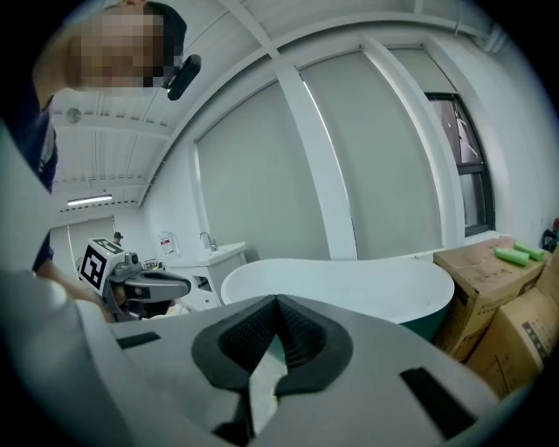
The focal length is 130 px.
Prompt: Which object, the spot at [360, 137] or the spot at [254, 129], has more distance to the camera?
Response: The spot at [254, 129].

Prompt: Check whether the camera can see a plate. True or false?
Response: False.

Prompt: Along the viewing direction, how far away is the spot at [312, 151] in cm? Say it as you would aloud.
Response: Ninety-three centimetres.

Prompt: Give the pixel coordinates of the bathtub.
Response: [349, 284]

